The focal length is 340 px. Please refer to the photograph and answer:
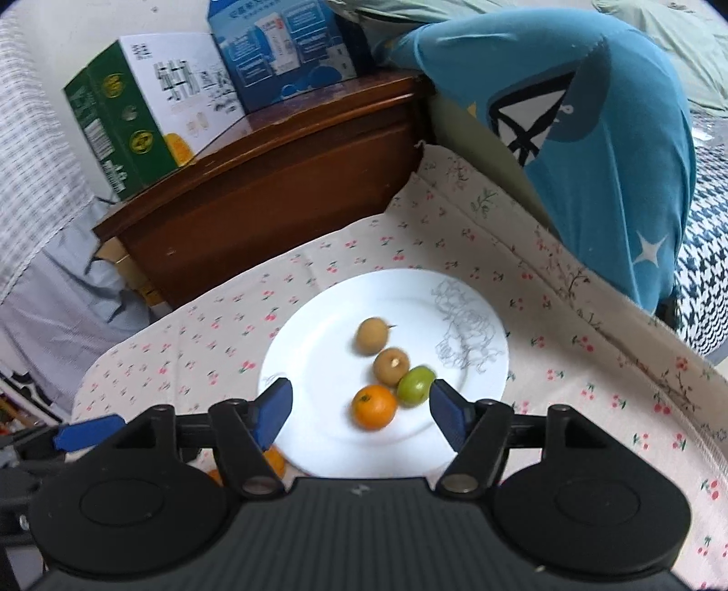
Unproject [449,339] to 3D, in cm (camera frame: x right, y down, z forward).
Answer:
(7.2, 2.7, 26.6)

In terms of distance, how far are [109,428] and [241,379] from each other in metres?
0.155

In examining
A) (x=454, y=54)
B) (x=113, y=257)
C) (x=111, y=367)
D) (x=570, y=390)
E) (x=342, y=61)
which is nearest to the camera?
(x=570, y=390)

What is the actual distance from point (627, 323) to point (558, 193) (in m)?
0.094

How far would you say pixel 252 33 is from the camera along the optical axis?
42.8cm

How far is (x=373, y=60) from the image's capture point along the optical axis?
0.484 m

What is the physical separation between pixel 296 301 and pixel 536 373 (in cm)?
25.1

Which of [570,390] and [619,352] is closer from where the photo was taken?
[619,352]

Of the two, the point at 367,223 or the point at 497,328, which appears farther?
the point at 367,223

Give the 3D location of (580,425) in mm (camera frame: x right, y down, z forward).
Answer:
(58, 31, 71)

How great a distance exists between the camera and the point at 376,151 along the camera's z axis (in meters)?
0.387

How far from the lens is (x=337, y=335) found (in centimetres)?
30.7

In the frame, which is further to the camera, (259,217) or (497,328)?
(259,217)

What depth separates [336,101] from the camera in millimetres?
326

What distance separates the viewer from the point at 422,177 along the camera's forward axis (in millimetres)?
388

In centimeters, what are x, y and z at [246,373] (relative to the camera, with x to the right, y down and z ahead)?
(-11.0, 6.6, 31.3)

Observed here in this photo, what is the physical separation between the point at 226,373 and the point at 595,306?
32.8cm

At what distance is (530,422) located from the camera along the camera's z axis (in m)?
0.086

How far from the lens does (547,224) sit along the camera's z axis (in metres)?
0.212

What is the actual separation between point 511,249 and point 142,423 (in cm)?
28.1

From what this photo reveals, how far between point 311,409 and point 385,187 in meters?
0.296

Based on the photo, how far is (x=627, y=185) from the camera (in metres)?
0.125

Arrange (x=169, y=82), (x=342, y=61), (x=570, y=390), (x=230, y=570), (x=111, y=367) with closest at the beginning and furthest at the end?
(x=230, y=570) → (x=570, y=390) → (x=169, y=82) → (x=111, y=367) → (x=342, y=61)
